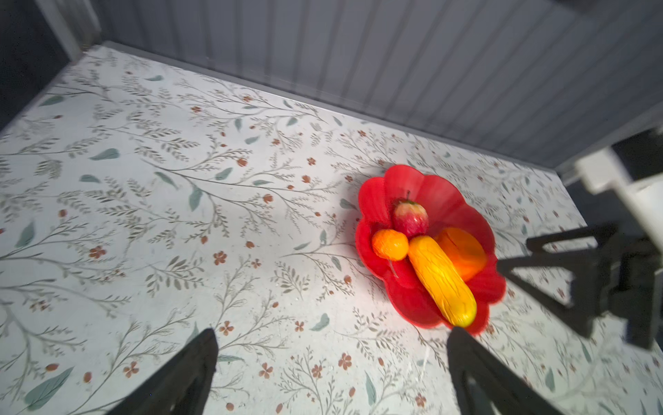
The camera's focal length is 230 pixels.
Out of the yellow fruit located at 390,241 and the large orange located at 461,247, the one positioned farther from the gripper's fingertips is the large orange.
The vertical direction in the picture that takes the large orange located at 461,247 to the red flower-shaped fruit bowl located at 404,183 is up.
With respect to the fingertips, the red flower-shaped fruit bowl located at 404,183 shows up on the right side of the frame.
